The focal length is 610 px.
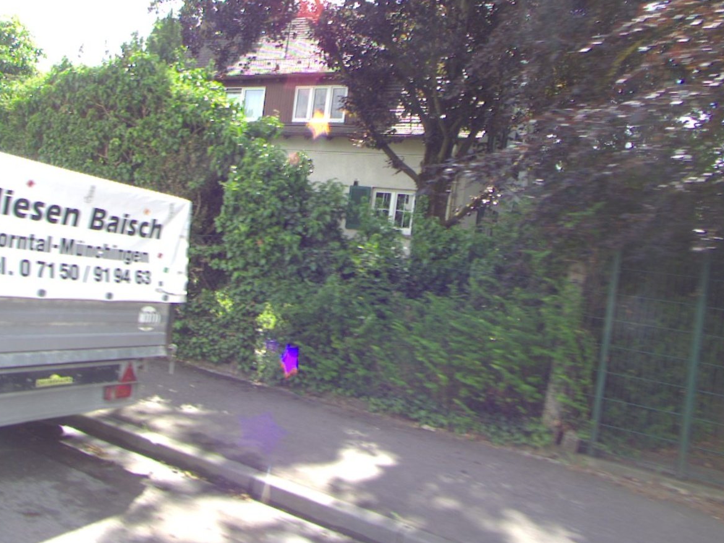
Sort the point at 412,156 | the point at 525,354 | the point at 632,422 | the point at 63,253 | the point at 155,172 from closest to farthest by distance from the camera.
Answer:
the point at 63,253 → the point at 525,354 → the point at 632,422 → the point at 155,172 → the point at 412,156

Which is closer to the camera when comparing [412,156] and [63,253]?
[63,253]

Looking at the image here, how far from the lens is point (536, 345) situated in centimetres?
530

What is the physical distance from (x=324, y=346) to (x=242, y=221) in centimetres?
156

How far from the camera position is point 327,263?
662cm

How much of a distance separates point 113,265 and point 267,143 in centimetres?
436

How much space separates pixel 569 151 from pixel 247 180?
323cm

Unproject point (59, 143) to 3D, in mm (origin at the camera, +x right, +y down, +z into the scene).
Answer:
(-3863, -1581, 7336)

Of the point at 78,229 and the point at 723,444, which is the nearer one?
the point at 78,229

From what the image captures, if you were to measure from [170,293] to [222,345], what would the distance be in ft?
8.23

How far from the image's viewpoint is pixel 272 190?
20.9 feet

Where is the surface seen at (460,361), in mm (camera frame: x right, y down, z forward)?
(866, 775, 5683)

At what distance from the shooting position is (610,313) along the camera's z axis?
5.42 meters

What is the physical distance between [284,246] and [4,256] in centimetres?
348

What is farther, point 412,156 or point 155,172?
point 412,156

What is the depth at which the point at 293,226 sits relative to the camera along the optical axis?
21.5ft

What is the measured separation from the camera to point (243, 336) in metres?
6.49

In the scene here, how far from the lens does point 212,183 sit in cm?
720

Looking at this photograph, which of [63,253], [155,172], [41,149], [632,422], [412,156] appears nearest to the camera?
[63,253]

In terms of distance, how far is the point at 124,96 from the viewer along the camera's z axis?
7.04 metres

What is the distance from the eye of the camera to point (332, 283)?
6.00 meters

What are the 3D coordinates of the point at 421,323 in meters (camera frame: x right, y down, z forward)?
(0.55, 0.47, 6.03)

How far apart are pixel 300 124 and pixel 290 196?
11014 millimetres
